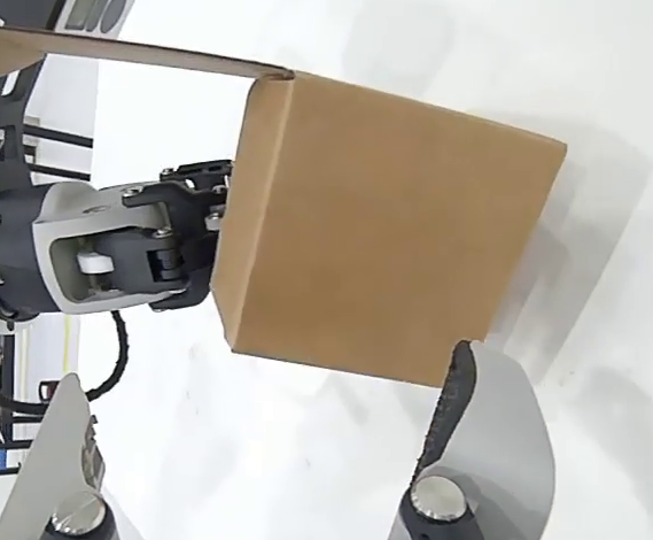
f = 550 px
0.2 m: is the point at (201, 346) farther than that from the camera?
Yes.

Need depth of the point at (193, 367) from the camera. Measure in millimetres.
The camera is 420 mm from the point at (193, 367).

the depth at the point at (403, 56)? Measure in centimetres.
That's 27 cm.

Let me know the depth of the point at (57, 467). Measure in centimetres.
9 cm, roughly.

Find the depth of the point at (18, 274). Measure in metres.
The depth is 0.22 m.

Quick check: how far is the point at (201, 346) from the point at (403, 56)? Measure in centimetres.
Approximately 25 cm.

